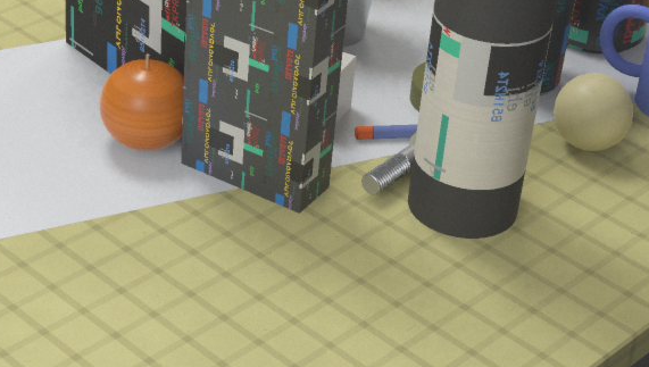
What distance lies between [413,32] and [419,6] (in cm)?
4.7

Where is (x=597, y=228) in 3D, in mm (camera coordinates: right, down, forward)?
(186, 31, 1079)

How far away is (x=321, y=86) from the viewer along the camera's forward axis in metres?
1.02

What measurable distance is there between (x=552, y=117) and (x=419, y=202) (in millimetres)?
182

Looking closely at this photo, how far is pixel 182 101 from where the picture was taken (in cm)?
108.6

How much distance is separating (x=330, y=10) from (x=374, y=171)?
138 millimetres

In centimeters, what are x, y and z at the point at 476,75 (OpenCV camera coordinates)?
(9.5, -6.8, 98.7)

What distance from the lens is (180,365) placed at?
92.9 centimetres

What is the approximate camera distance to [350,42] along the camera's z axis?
4.129 feet

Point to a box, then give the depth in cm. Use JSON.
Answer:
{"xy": [263, 66], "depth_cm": 102.0}

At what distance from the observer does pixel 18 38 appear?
1.23 meters

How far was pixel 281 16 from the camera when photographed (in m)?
0.99

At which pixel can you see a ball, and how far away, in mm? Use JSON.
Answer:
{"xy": [593, 111], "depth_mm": 1123}

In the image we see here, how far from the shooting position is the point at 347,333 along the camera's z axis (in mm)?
965

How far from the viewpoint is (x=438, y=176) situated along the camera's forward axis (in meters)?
1.04
